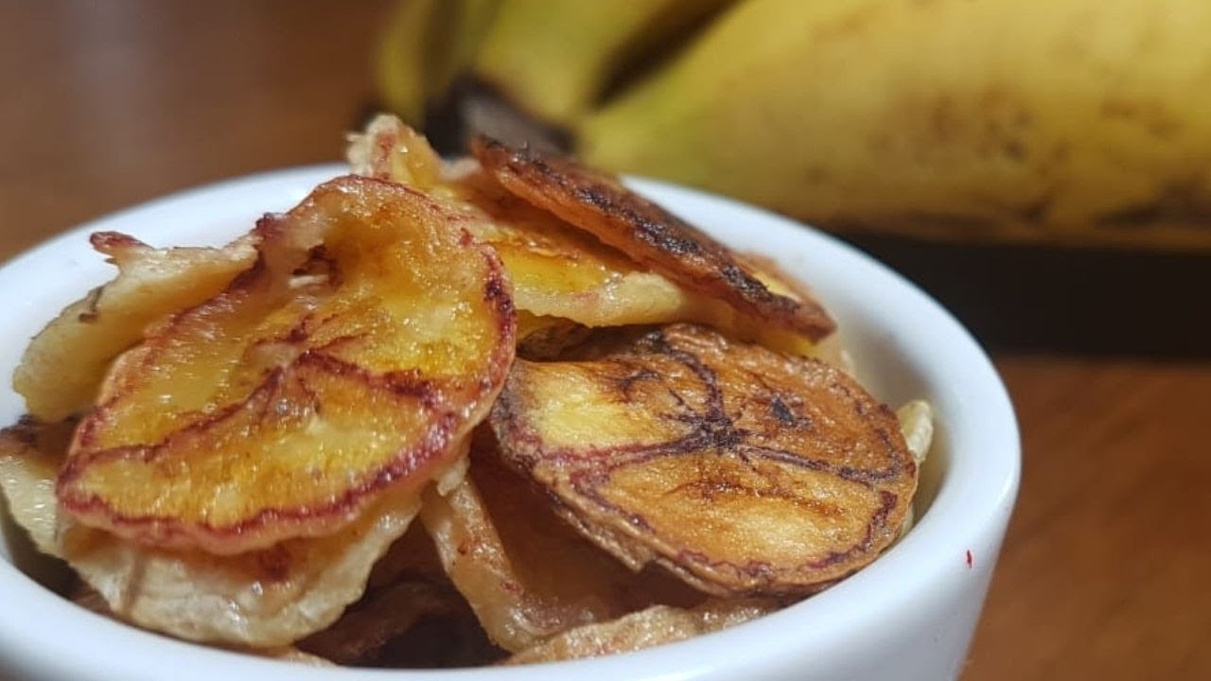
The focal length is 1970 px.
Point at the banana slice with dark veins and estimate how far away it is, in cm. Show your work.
Position in the image: (713, 460)
Edges: (496, 405), (906, 507)
Apparent size = √((906 − 496)² + (507 − 405)²) = 422 px
Physical size ≈ 3.0 cm
Distance from the camera = focal length × physical size / apparent size = 1970 × 3.0 / 422 = 14.0 cm
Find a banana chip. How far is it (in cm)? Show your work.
Position in the image: (301, 380)
Edges: (86, 522), (493, 253)
Apparent size = √((493 − 86)² + (522 − 253)²) = 488 px
Physical size ≈ 3.3 cm
Distance from the camera = focal length × physical size / apparent size = 1970 × 3.3 / 488 = 13.3 cm
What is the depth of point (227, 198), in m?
0.18
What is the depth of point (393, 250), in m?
0.14
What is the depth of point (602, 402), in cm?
14.1
